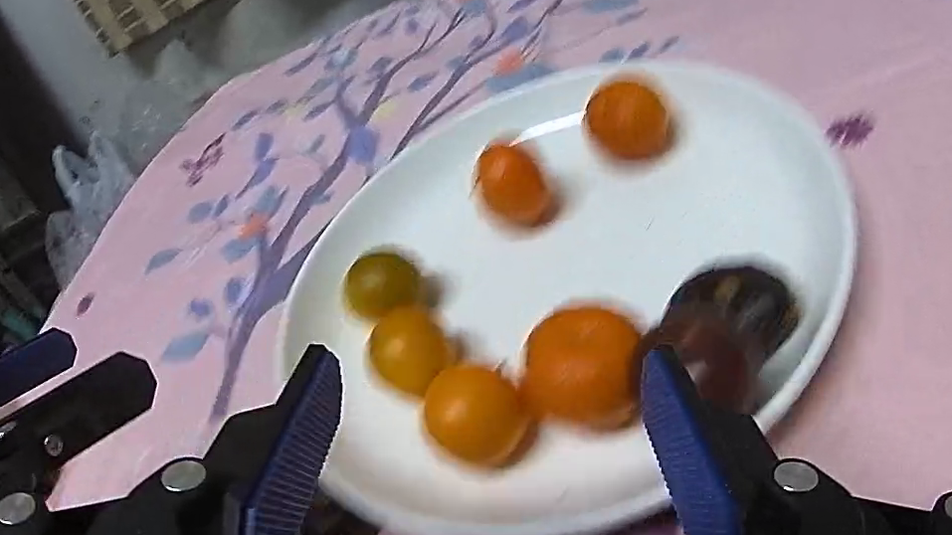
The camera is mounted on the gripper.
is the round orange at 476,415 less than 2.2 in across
Yes.

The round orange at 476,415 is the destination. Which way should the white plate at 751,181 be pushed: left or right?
left

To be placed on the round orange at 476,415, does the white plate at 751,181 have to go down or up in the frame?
down

